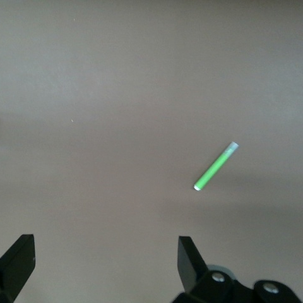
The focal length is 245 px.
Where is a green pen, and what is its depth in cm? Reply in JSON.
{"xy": [216, 166], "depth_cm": 53.4}
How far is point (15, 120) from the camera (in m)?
0.585
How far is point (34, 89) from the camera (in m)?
0.568
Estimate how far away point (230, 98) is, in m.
0.519
